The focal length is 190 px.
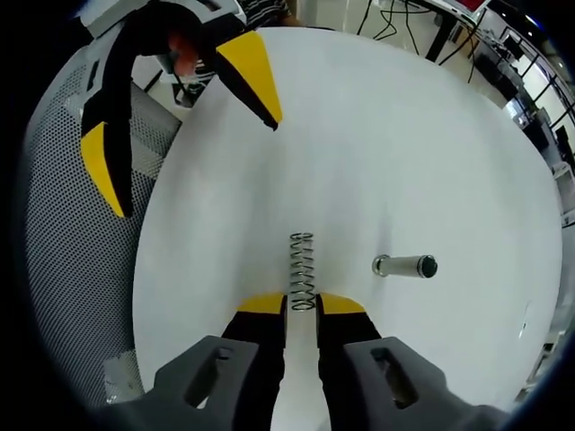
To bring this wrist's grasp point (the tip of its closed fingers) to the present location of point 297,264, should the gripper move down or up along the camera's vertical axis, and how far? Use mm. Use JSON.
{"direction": "up", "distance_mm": 26}

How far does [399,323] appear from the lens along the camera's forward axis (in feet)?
0.37

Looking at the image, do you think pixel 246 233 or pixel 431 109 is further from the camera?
pixel 431 109

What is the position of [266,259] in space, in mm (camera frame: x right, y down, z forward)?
(-19, 32, 129)

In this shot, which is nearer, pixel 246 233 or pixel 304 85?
pixel 246 233

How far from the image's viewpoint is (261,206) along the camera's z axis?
13.9 centimetres

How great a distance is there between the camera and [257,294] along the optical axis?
123 millimetres

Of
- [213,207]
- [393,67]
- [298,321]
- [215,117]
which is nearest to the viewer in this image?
[298,321]

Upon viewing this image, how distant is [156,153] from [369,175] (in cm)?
20.9

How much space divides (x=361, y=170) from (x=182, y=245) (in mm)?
156

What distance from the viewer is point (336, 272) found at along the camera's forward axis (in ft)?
0.41

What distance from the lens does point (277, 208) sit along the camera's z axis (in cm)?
13.8

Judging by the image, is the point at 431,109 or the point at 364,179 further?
the point at 431,109

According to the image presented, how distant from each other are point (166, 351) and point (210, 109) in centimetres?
24.5

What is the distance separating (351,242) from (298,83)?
174 mm

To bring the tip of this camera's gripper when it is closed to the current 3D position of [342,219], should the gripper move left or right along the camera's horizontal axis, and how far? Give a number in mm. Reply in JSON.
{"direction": "right", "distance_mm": 31}

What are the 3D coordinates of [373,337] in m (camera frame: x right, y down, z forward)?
(0.033, 0.051, 0.062)

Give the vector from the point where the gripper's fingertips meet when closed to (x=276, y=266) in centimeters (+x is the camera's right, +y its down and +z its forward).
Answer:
(-1.6, -2.5, 0.2)

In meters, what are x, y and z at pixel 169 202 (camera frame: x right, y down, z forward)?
(-0.110, -0.009, 0.142)

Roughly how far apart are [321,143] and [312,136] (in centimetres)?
1.1

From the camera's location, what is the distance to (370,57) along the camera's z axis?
19.5 cm

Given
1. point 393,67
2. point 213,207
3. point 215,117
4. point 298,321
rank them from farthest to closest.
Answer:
point 393,67
point 215,117
point 213,207
point 298,321

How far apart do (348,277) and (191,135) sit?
0.19m

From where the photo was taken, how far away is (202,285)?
124 mm

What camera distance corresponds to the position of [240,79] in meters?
0.06

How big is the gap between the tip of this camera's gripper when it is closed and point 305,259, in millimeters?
31

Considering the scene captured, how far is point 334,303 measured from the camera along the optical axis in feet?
0.30
